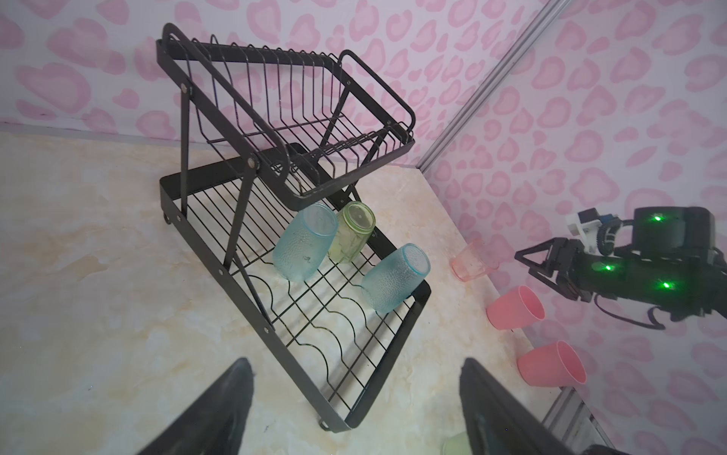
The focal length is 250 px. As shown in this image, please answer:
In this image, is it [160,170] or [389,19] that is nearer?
[160,170]

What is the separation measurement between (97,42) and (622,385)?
117.4 cm

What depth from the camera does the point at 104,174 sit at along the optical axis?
0.39 m

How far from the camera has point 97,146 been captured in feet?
1.35

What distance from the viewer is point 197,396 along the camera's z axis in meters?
0.30

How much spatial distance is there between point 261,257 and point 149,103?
32.3cm

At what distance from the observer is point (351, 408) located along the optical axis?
0.36 metres

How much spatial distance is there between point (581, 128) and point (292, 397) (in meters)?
0.82

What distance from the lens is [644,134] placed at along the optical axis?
1.754ft

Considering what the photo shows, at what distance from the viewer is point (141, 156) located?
439 millimetres

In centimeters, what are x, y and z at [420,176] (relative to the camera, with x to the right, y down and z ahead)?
(23.1, -16.4, 89.2)

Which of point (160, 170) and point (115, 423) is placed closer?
point (115, 423)

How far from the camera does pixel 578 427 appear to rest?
1.908 ft

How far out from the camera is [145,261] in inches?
14.01

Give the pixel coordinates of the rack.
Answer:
(196, 221)

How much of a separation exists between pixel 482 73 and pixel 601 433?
910mm

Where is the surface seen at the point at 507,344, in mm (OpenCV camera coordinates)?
(375, 270, 622)

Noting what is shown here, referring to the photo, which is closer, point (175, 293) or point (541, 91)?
point (175, 293)
